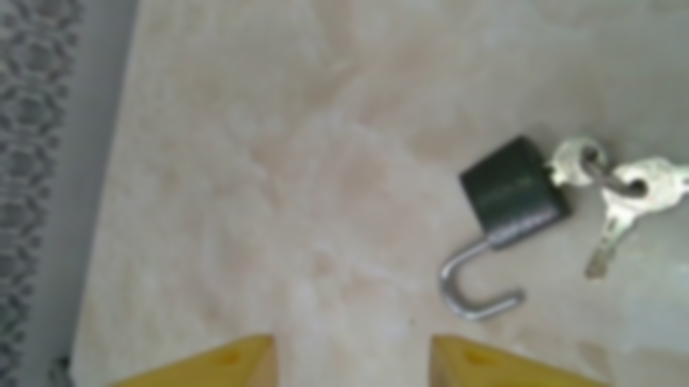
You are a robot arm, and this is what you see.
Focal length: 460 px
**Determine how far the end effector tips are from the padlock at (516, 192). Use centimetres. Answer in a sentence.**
Measured at the fingertips, my distance to the padlock at (516, 192) is 9.0 centimeters.

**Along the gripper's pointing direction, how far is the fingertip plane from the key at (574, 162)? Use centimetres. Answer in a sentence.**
The approach depth from the fingertips to the key at (574, 162) is about 7.2 centimeters.

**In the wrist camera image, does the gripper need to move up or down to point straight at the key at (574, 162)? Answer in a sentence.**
For the fingers to point right at the key at (574, 162), the wrist-cam view says move up.

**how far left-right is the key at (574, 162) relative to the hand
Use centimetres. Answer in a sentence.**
The off-center distance of the key at (574, 162) from the gripper centerline is 7.5 centimeters to the right.

